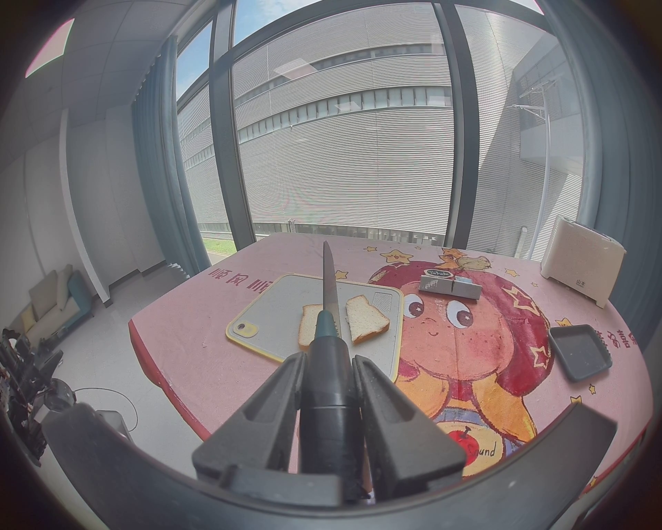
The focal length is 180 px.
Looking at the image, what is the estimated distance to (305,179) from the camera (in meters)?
1.031

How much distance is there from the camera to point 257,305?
0.308m

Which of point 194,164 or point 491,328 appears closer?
point 491,328

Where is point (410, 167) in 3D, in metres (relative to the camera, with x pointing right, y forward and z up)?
(0.388, 0.761, 0.478)

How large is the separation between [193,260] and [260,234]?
0.882m

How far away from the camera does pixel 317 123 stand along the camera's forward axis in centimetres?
83.4

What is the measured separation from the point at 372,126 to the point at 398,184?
32.4 cm

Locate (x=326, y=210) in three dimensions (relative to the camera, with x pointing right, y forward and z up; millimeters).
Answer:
(-26, 1071, 335)

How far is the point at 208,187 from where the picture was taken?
1428 millimetres

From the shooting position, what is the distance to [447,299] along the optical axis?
28.4cm

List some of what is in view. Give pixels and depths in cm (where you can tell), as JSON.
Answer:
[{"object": "toaster", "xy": [583, 259]}, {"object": "small black square plate", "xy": [579, 350]}, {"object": "blade", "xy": [327, 283]}, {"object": "halves", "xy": [310, 325], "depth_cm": 24.3}]

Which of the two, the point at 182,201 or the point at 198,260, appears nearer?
the point at 182,201

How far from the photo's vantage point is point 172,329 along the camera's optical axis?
0.825 ft

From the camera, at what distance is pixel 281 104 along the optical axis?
84.4 cm

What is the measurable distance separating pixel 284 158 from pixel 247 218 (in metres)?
0.584

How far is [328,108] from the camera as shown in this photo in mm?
769

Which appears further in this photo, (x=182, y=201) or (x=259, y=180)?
(x=182, y=201)

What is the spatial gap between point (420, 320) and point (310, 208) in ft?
3.301
